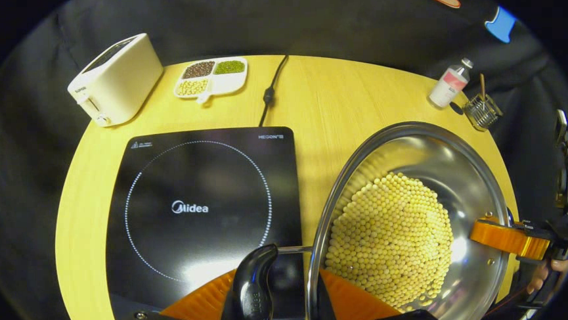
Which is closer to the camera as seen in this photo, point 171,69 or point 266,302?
point 266,302

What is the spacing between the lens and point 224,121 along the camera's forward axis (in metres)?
0.351

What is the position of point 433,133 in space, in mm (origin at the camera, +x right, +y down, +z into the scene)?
(138, -33, 159)

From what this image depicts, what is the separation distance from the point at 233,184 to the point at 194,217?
0.065m

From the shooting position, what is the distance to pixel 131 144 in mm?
266

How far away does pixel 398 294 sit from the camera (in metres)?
0.139

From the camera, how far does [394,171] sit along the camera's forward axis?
0.193m

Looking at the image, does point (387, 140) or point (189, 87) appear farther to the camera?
point (189, 87)

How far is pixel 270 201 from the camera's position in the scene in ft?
0.766

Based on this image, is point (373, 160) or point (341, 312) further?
point (373, 160)

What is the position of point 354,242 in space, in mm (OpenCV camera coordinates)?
(63, 80, 164)

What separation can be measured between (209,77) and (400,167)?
0.398 meters

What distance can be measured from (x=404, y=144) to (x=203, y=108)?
33.9cm

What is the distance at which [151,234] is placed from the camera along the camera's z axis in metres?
0.200

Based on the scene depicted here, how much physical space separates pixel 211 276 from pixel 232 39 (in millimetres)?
520

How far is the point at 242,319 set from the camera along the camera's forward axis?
0.260 ft

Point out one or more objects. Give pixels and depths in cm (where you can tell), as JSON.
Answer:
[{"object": "steel pot", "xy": [466, 187]}, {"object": "wooden table", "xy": [358, 95], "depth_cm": 41.3}, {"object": "white toaster", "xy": [116, 79]}, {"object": "black induction cooktop", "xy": [200, 207], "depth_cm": 22.3}]

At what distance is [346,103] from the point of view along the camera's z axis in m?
0.395
